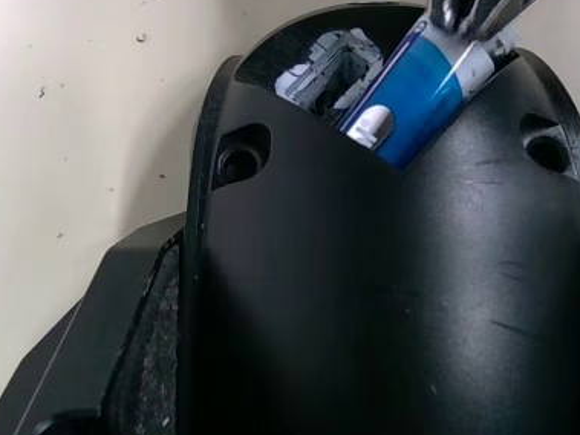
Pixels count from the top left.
Seen from the camera, the battery located at 415,91 lies at a depth of 7.9 centimetres.
The distance from the camera to point 550,265 is 7.6 centimetres.
Relative to the camera, point 302,164 sits at a depth of 8.1 centimetres.
The distance between the lens and point 242,300 is 7.6 centimetres.
The estimated depth of point 302,69 from the camera is 8.9 centimetres.
